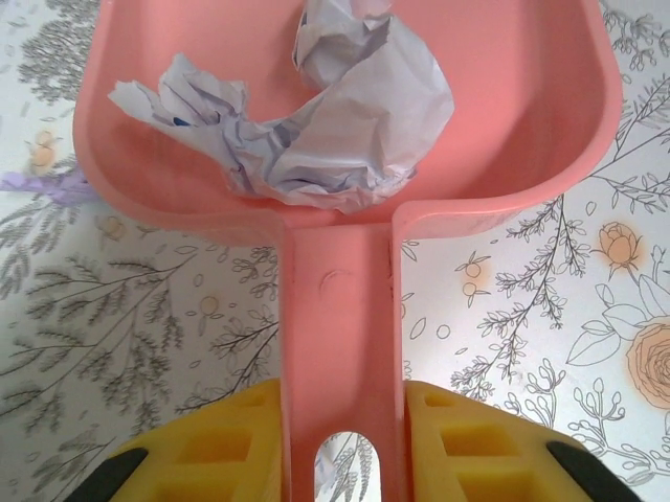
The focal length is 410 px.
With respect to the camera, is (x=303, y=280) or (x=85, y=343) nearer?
(x=303, y=280)

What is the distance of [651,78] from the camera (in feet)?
0.66

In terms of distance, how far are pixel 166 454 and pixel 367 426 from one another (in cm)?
3.6

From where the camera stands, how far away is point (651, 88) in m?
0.20

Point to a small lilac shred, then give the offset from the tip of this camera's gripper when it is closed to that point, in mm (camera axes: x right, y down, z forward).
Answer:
(43, 184), offset (-161, -71, 124)

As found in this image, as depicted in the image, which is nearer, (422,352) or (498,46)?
(498,46)

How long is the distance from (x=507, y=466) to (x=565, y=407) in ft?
0.46

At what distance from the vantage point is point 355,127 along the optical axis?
0.341 ft

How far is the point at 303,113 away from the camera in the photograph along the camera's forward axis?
0.11 metres

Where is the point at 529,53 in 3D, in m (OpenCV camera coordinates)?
(0.058, -0.060, 0.123)

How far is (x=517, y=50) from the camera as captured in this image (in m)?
0.12

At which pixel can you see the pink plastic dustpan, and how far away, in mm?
(523, 124), 121 mm

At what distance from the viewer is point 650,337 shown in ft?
0.58

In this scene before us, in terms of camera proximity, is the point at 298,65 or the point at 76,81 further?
the point at 76,81

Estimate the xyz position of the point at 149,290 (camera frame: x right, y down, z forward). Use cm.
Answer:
(-9.4, 1.9, 20.1)

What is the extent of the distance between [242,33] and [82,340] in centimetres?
16.2

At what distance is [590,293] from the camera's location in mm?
182

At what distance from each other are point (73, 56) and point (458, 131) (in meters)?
0.23

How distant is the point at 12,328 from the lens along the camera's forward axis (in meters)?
0.20
